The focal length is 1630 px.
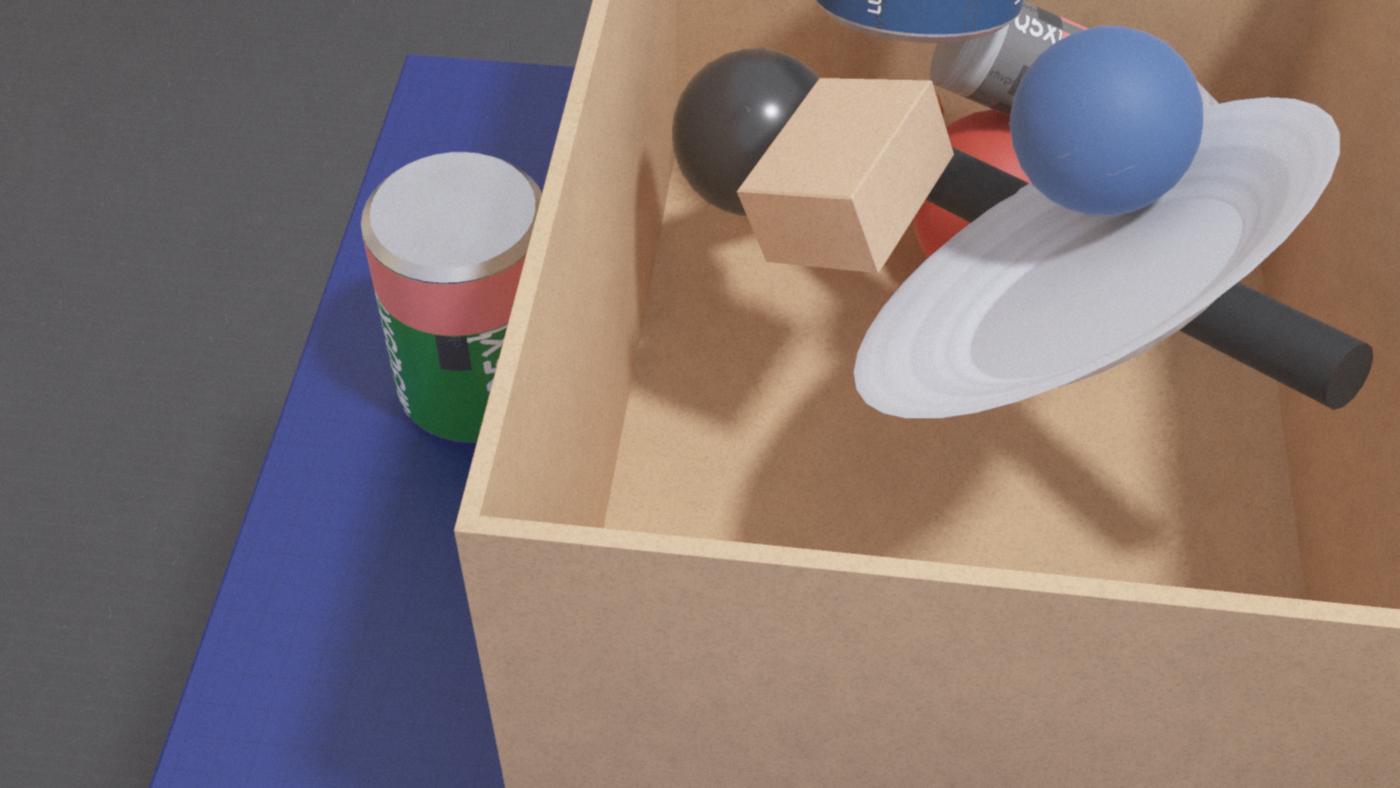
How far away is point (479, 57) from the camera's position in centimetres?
184.5

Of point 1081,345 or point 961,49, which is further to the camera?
point 961,49

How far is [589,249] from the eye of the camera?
0.569m

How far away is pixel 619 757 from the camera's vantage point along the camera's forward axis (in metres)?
0.507

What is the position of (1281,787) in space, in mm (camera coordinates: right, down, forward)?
(168, 114, 471)

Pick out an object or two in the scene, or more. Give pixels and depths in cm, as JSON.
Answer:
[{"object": "box", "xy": [847, 173], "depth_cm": 56.7}]

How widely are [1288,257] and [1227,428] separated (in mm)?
85

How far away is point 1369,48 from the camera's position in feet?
2.125

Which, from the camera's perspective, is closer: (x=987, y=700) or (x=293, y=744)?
(x=987, y=700)

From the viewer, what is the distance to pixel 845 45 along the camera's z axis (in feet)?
2.543

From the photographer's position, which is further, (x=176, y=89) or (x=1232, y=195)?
(x=176, y=89)

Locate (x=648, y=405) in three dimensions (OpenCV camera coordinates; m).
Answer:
(-0.023, 0.005, 0.725)

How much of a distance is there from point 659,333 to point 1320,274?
289 mm

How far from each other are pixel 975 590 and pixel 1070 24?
363mm

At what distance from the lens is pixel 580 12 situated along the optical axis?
6.225ft

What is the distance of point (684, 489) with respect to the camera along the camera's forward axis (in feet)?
2.282

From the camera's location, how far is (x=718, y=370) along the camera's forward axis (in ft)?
2.420

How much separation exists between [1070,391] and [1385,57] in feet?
0.630
